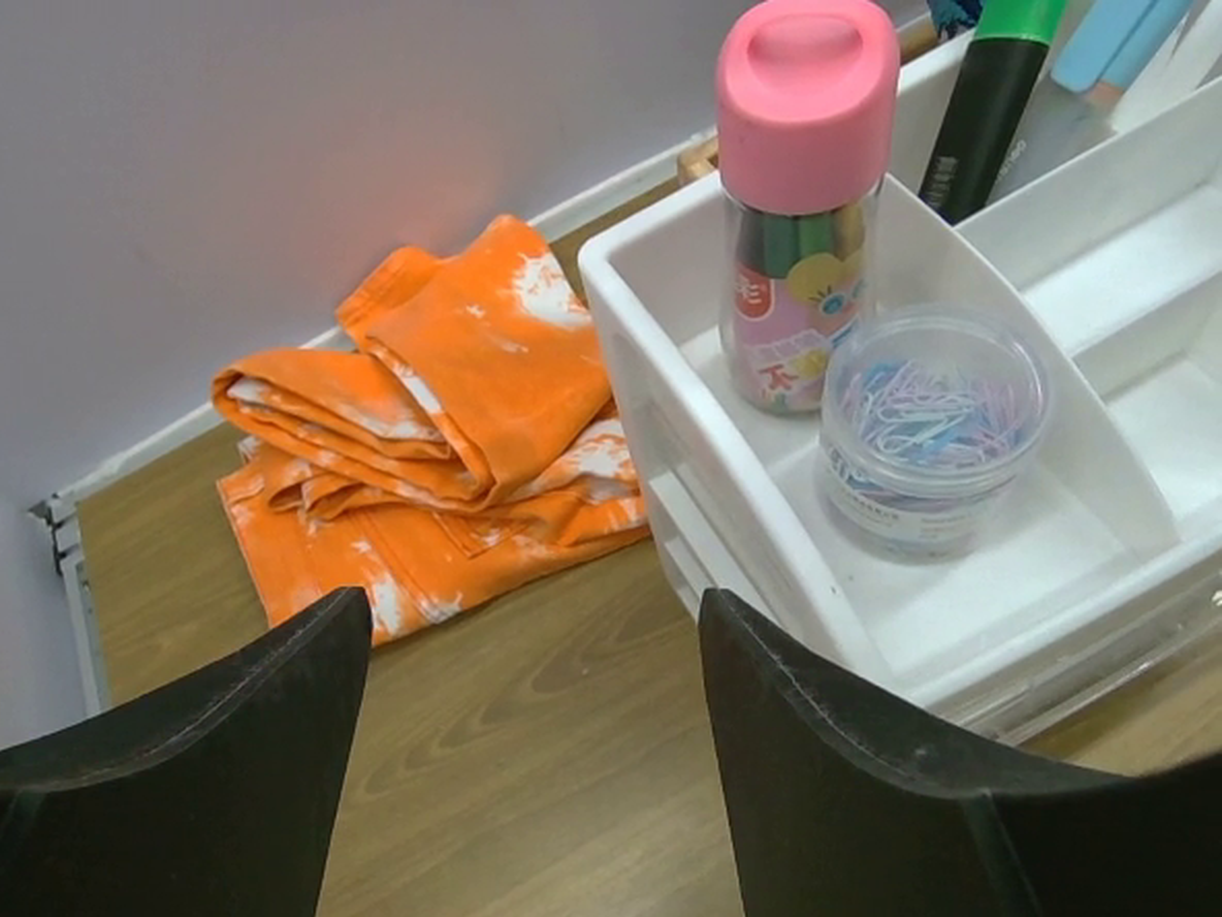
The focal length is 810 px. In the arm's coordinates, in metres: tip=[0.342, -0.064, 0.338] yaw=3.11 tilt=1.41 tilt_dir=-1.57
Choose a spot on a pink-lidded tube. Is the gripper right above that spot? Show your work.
Pink-lidded tube: pixel (806, 67)
Spot straight below the gripper: (689, 846)
Offset right in the image ~ 0.066 m
Offset up in the image ~ 0.118 m
Image right, in the arm's axes = (cos(yaw), sin(yaw)) = (cos(3.11), sin(3.11)) = (-1.000, 0.032)
Image up, in the arm's axes = (-sin(yaw), cos(yaw)) = (-0.032, -1.000)
Move = offset right * image right + offset up * image up = 0.066 * (-1.000, 0.032) + 0.118 * (-0.032, -1.000) = (-0.070, -0.116) m
New position = tip + move = (0.342, -0.064) + (-0.070, -0.116) = (0.272, -0.180) m
Length of the move = sqrt((-0.070)**2 + (-0.116)**2) = 0.135 m
Lined up (within 0.02 m)? 0.135 >= 0.02, so no
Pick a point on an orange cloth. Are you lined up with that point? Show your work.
Orange cloth: pixel (444, 465)
Spot straight below the gripper: (689, 846)
Offset right in the image ~ -0.126 m
Offset up in the image ~ 0.212 m
Image right, in the arm's axes = (cos(yaw), sin(yaw)) = (cos(3.11), sin(3.11)) = (-1.000, 0.032)
Image up, in the arm's axes = (-sin(yaw), cos(yaw)) = (-0.032, -1.000)
Move = offset right * image right + offset up * image up = -0.126 * (-1.000, 0.032) + 0.212 * (-0.032, -1.000) = (0.119, -0.216) m
New position = tip + move = (0.342, -0.064) + (0.119, -0.216) = (0.461, -0.280) m
Length of the move = sqrt(0.119**2 + (-0.216)**2) = 0.247 m
Lined up (within 0.02 m)? 0.247 >= 0.02, so no
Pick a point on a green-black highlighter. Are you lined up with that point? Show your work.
Green-black highlighter: pixel (1012, 36)
Spot straight below the gripper: (689, 846)
Offset right in the image ~ 0.140 m
Offset up in the image ~ 0.187 m
Image right, in the arm's axes = (cos(yaw), sin(yaw)) = (cos(3.11), sin(3.11)) = (-1.000, 0.032)
Image up, in the arm's axes = (-sin(yaw), cos(yaw)) = (-0.032, -1.000)
Move = offset right * image right + offset up * image up = 0.140 * (-1.000, 0.032) + 0.187 * (-0.032, -1.000) = (-0.146, -0.183) m
New position = tip + move = (0.342, -0.064) + (-0.146, -0.183) = (0.196, -0.247) m
Length of the move = sqrt((-0.146)**2 + (-0.183)**2) = 0.234 m
Lined up (within 0.02 m)? 0.234 >= 0.02, so no
